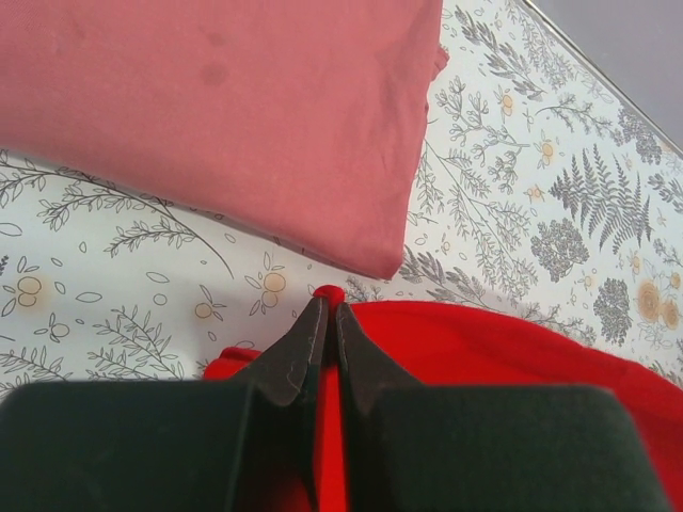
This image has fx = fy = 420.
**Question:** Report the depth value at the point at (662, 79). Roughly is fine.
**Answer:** 425 mm

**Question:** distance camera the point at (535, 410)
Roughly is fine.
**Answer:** 33 mm

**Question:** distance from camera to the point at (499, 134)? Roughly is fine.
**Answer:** 335 mm

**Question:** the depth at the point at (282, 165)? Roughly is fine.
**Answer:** 216 mm

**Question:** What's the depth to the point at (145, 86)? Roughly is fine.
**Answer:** 190 mm

